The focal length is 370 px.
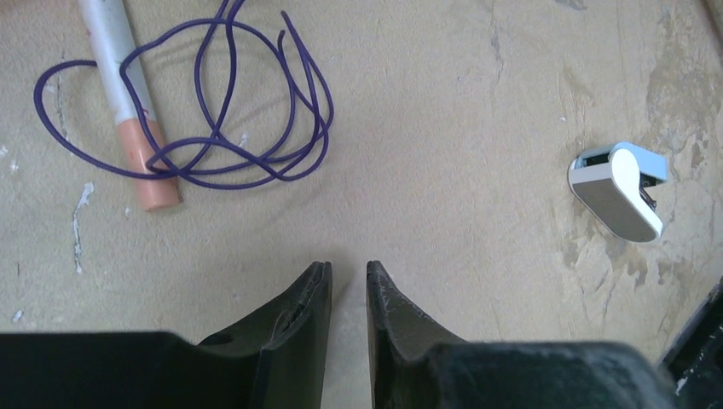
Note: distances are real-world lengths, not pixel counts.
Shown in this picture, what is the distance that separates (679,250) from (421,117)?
23.3 cm

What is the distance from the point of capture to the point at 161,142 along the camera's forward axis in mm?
130

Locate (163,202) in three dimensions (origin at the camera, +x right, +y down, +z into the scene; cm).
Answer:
(-6.9, -0.2, 12.4)

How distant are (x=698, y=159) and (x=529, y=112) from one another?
0.18 metres

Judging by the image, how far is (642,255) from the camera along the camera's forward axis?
0.815ft

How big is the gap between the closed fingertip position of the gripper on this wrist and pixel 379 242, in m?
0.03

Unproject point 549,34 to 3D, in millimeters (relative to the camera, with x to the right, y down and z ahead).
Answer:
(114, -109, 227)

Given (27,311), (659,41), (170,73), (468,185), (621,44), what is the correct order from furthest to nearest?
(659,41), (621,44), (468,185), (170,73), (27,311)

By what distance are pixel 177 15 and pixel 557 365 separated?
0.17 metres

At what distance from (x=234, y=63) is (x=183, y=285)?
0.09m

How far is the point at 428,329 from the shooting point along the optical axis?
0.266 feet

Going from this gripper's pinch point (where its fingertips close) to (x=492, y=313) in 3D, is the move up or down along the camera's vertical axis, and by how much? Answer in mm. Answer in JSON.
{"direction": "down", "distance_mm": 30}

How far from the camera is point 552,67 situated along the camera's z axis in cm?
22.6

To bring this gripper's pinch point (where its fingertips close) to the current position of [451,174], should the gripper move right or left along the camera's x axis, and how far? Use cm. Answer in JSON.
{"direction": "right", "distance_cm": 5.1}

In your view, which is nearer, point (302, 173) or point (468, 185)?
point (302, 173)

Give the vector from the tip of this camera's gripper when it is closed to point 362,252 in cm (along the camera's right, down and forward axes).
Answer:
(0.6, -0.5, 1.5)

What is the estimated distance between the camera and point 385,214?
16.9cm

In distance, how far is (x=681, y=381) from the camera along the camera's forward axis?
252 mm

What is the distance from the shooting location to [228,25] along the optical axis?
5.75 inches

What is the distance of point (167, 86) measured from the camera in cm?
13.6

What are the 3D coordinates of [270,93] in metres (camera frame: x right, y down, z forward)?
(-0.040, -0.048, 0.151)

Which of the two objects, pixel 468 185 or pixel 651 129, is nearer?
pixel 468 185

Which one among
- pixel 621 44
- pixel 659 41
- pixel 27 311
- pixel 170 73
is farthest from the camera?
pixel 659 41

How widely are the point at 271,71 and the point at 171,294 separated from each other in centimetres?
9.6

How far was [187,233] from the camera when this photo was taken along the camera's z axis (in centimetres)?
13.5

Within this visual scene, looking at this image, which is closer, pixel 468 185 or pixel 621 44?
pixel 468 185

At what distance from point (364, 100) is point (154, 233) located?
0.10 meters
